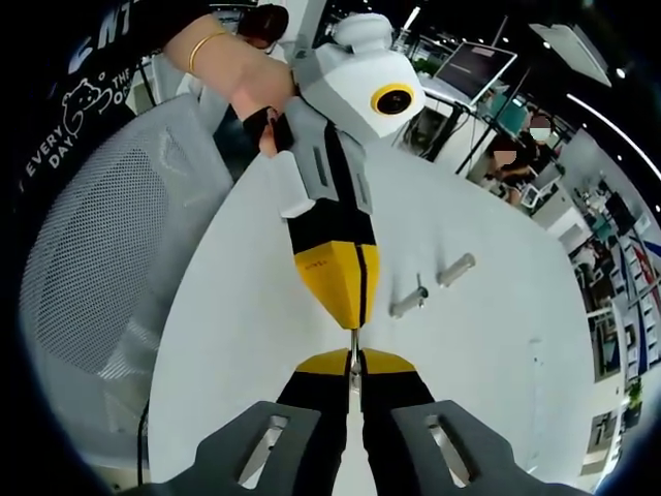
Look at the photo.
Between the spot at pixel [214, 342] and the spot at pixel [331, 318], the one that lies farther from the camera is the spot at pixel [331, 318].
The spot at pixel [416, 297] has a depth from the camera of 20.4 cm.
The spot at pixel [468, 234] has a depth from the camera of 38.2 cm.
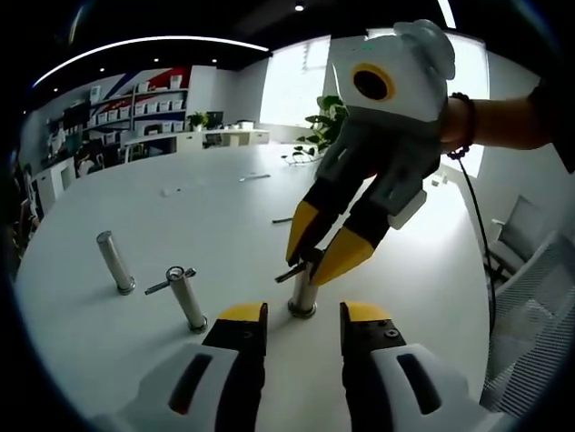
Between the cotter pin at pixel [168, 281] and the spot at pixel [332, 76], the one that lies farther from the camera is the spot at pixel [332, 76].
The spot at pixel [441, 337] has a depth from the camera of 11.7 cm.
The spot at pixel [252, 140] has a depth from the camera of 318.2 cm.
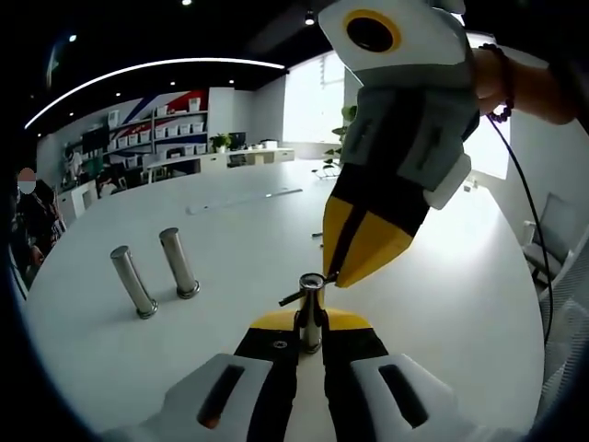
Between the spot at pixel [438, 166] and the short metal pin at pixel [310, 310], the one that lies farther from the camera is the short metal pin at pixel [310, 310].
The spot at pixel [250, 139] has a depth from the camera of 518.1 cm.
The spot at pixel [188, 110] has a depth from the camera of 384.8 cm.
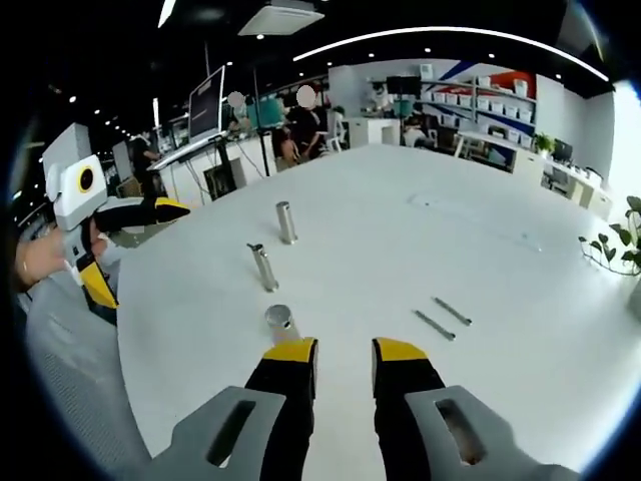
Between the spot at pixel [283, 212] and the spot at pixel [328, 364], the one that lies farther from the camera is the spot at pixel [283, 212].
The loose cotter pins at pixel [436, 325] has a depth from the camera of 18.6 cm.
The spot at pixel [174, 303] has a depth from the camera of 22.7 cm.
